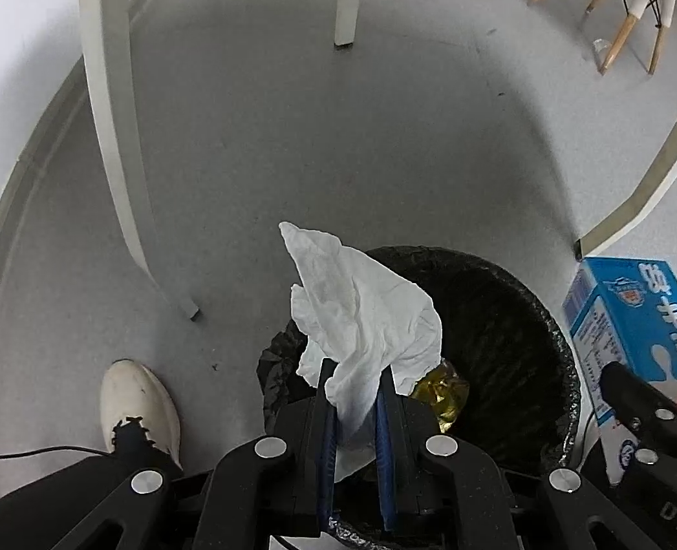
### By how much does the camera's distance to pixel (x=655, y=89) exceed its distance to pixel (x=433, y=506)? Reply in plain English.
85.0 cm, approximately.

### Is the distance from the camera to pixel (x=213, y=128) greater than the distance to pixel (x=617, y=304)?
Yes

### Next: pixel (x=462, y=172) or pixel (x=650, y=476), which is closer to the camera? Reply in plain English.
Pixel (x=650, y=476) sits closer.

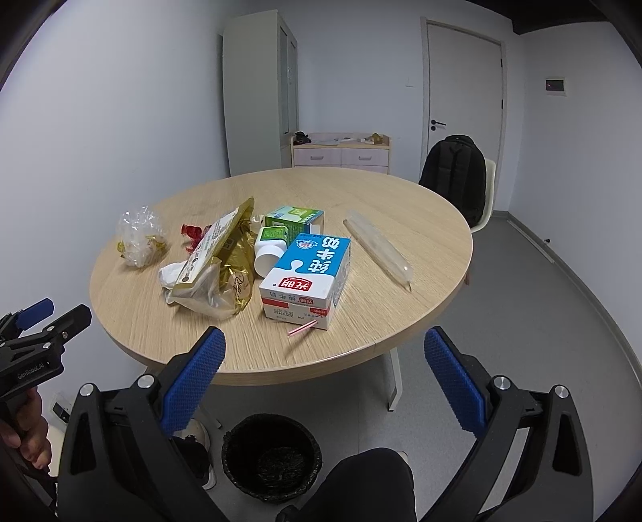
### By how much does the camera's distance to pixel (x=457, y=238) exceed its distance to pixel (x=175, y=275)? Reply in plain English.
12.2 cm, approximately.

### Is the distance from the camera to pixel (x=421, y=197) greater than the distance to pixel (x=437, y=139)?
No

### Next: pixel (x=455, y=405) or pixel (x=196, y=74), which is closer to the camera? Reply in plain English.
Pixel (x=455, y=405) sits closer.

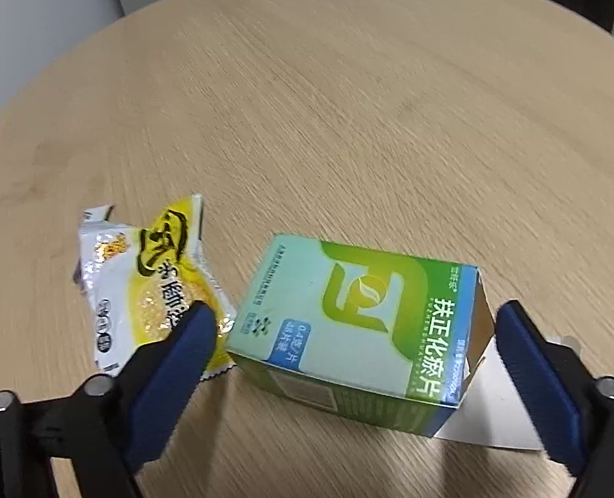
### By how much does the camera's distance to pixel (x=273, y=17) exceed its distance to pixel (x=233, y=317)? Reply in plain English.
20.5 cm, approximately.

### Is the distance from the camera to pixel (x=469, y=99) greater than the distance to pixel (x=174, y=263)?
Yes

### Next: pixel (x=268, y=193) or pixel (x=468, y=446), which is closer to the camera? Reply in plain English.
Pixel (x=468, y=446) sits closer.

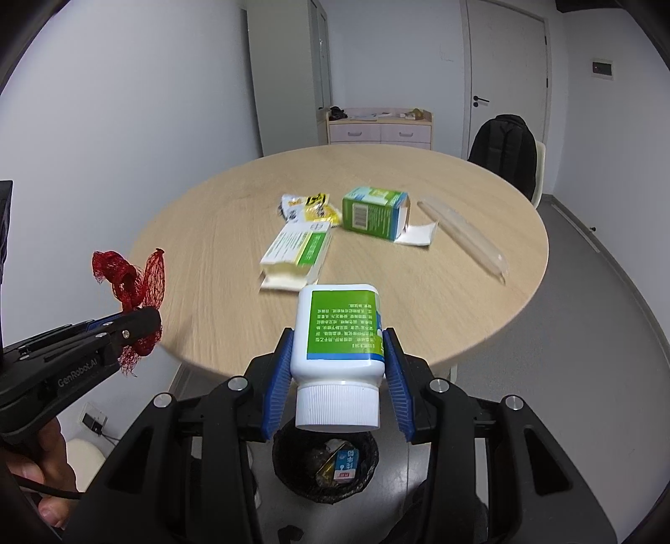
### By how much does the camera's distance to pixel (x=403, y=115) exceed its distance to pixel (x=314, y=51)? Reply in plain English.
65.2 cm, approximately.

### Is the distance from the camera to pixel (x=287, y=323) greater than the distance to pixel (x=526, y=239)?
No

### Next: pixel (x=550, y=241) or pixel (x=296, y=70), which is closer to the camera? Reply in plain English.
Pixel (x=296, y=70) sits closer.

